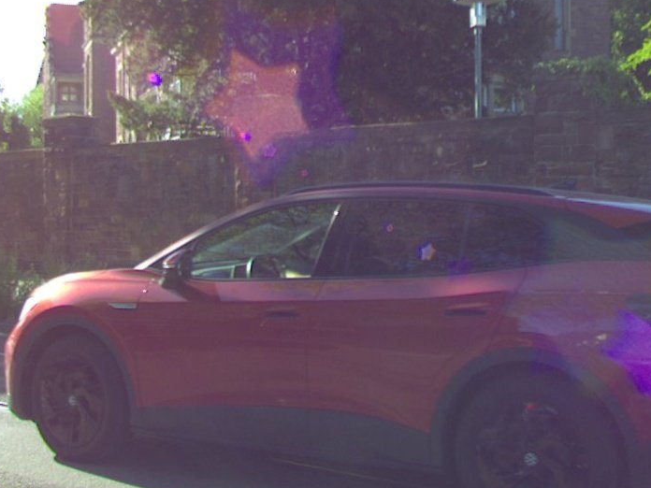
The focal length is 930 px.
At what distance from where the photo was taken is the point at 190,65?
23.8m

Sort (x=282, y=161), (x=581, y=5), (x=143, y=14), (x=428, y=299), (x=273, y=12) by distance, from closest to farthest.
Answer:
(x=428, y=299), (x=282, y=161), (x=273, y=12), (x=143, y=14), (x=581, y=5)

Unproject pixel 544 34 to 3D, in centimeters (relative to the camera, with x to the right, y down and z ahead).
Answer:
(460, -429, 1926)

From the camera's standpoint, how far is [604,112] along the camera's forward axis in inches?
398

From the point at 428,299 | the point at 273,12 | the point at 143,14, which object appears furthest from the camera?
the point at 143,14

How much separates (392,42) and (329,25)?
331 centimetres

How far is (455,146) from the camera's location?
37.1 feet

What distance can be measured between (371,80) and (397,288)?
48.5ft

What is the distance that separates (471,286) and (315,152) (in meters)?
8.54

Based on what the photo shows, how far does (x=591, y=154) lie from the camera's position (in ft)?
33.3

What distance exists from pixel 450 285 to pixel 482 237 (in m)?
0.28

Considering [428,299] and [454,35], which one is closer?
[428,299]

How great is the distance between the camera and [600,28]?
37428 millimetres

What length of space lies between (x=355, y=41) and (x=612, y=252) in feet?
54.6

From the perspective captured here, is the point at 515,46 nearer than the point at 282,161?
No

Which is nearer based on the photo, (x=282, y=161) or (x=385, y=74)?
(x=282, y=161)

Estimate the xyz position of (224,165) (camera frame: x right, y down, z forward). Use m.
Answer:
(-1.50, -1.15, 13.86)

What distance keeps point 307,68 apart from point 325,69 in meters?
3.18

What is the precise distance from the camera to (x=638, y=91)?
1057 cm

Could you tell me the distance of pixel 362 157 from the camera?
482 inches

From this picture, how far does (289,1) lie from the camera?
17.8 meters

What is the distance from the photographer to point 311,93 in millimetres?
19849

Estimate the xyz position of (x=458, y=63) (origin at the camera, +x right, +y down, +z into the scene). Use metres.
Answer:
(3.01, -3.95, 20.67)
